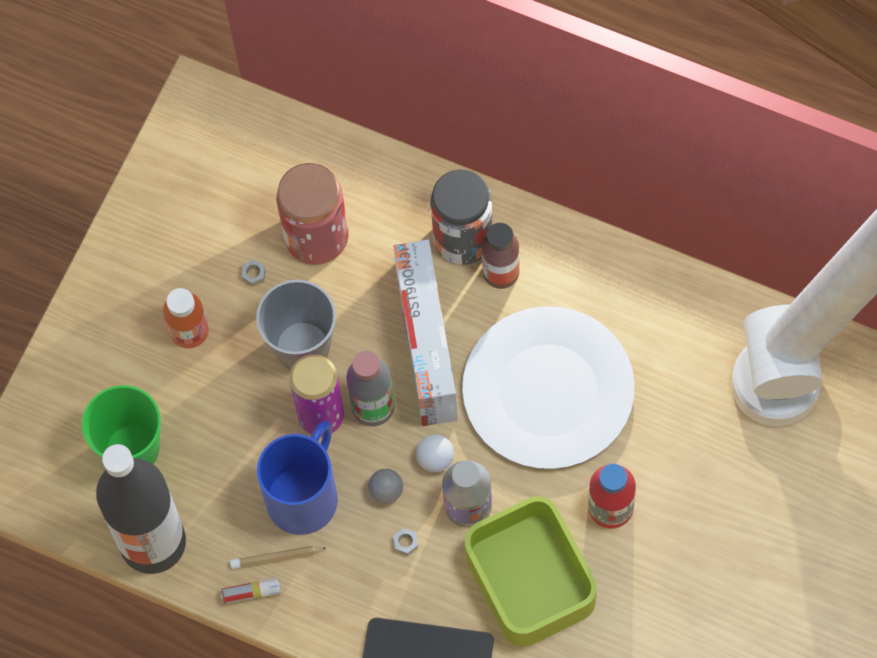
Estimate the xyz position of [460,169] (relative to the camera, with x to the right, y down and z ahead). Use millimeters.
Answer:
(25, -180, 3332)

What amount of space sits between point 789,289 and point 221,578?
0.869 meters

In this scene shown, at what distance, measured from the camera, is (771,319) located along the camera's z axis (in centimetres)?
323.8

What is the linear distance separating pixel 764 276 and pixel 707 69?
0.487 m

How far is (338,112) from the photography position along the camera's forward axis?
383.7 cm

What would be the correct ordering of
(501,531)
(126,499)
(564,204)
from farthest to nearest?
(564,204) > (501,531) > (126,499)

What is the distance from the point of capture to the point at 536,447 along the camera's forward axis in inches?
131.43

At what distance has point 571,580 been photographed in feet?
10.795

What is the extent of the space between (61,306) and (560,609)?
2.245ft

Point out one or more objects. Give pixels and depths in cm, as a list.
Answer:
- nut (404, 534): 330.9 cm
- box (425, 333): 330.2 cm

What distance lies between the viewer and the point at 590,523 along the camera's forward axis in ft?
10.879

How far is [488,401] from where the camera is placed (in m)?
3.361

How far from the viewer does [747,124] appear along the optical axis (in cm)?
334.4

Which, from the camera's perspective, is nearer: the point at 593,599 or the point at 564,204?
the point at 593,599

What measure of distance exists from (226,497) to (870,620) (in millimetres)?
735

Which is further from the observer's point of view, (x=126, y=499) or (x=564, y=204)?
(x=564, y=204)

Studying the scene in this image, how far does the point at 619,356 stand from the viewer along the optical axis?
3370 millimetres

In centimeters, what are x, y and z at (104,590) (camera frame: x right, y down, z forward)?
(-48.2, 37.6, 424.4)
